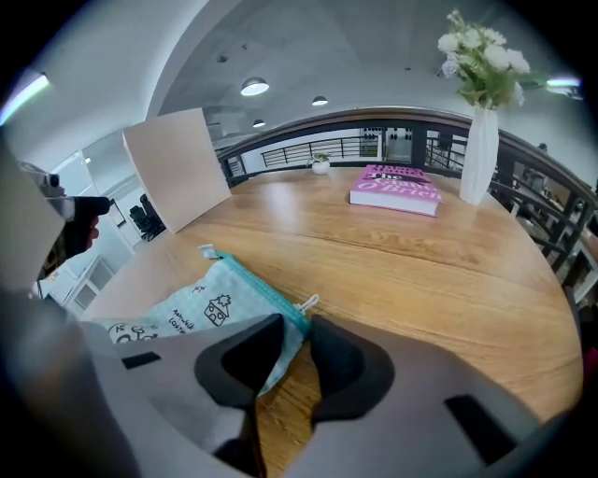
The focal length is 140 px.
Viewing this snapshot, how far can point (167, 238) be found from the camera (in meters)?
0.322

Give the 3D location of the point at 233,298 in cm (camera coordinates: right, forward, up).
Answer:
(-6.1, 12.2, -5.1)

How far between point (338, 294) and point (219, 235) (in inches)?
9.64

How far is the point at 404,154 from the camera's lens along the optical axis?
4.444 metres

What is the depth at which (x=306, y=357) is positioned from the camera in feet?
0.302

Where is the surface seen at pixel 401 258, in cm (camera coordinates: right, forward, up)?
(11.8, 14.0, -1.6)

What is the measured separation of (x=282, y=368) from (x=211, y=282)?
110 millimetres

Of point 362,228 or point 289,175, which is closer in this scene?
point 362,228

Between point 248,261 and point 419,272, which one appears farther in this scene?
point 248,261

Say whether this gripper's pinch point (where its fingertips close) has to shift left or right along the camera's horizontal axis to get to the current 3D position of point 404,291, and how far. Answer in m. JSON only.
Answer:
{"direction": "right", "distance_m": 0.106}

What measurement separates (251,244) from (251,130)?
6555 millimetres

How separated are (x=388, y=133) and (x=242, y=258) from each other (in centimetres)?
742.7

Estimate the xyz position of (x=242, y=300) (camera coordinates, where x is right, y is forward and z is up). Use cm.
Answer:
(-5.1, 12.0, -5.2)

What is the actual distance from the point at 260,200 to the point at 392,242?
329 millimetres

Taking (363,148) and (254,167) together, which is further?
(254,167)

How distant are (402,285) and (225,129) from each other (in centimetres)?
611.3

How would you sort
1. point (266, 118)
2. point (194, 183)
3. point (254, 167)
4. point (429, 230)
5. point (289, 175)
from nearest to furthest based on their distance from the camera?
point (429, 230)
point (194, 183)
point (289, 175)
point (266, 118)
point (254, 167)

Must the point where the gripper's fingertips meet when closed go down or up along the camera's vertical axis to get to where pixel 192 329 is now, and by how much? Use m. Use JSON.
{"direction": "down", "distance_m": 0.034}

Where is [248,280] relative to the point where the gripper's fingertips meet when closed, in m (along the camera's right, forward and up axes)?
(-0.043, 0.029, 0.016)

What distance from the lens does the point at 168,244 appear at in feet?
0.954

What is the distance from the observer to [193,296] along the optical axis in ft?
0.403

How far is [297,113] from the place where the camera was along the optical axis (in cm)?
439.3

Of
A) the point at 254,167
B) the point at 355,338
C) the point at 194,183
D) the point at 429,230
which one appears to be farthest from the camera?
the point at 254,167

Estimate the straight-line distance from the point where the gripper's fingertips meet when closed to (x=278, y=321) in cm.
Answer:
1.4

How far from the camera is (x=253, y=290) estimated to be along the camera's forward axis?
0.126 metres

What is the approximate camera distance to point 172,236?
321mm

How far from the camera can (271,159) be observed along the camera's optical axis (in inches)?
262.84
